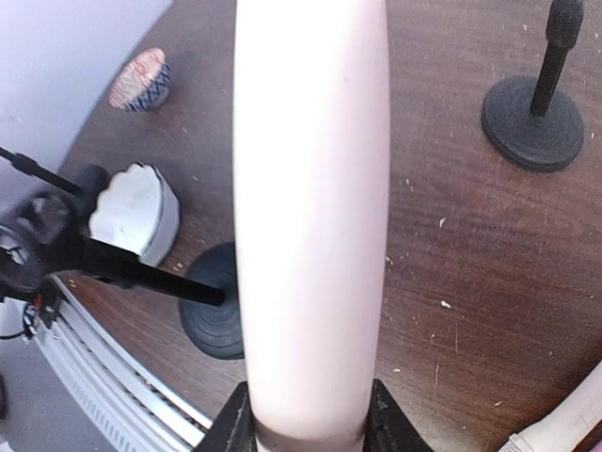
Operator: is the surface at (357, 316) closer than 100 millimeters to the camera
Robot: Yes.
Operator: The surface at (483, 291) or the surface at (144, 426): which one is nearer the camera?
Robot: surface at (483, 291)
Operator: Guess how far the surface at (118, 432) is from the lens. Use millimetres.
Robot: 282
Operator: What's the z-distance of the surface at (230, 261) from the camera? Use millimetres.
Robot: 290
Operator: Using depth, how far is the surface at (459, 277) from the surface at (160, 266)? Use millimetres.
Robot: 309
